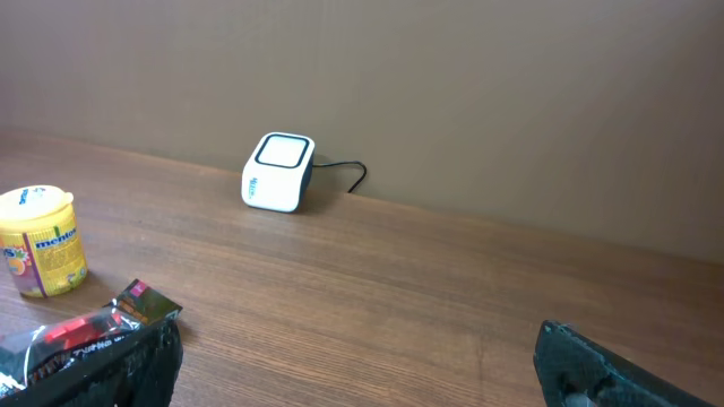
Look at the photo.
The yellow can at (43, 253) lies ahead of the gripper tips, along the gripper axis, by 7.9 in.
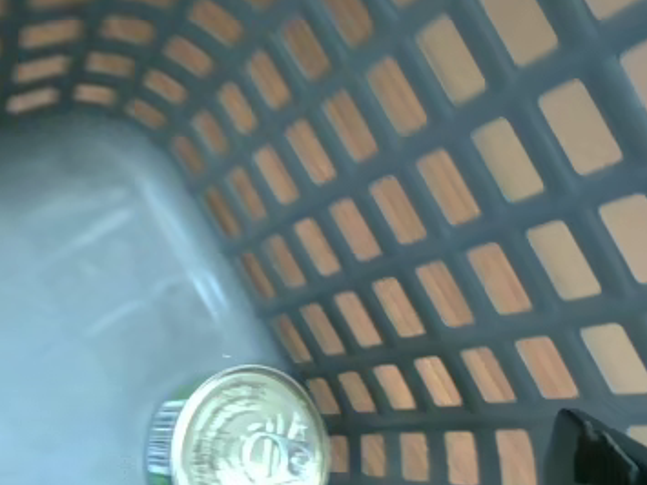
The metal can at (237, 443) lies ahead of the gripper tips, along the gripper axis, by 4.5 in.
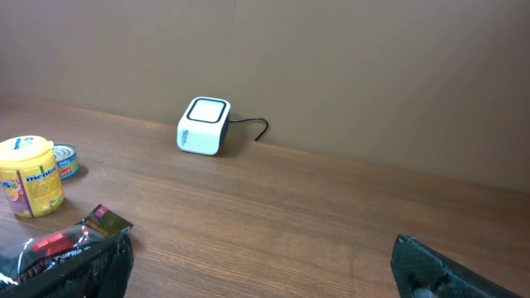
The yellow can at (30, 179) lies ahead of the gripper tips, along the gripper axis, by 7.9 in.
